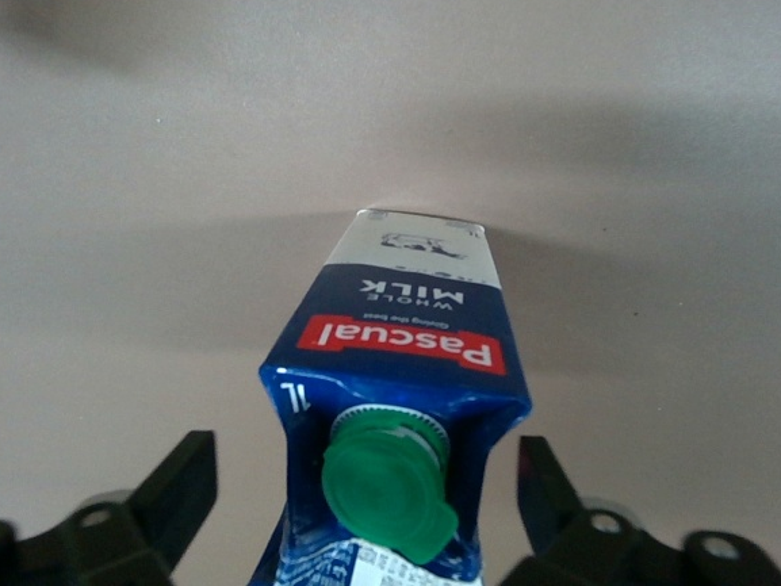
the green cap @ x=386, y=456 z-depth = 4.8 in
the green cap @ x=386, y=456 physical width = 1.1 in
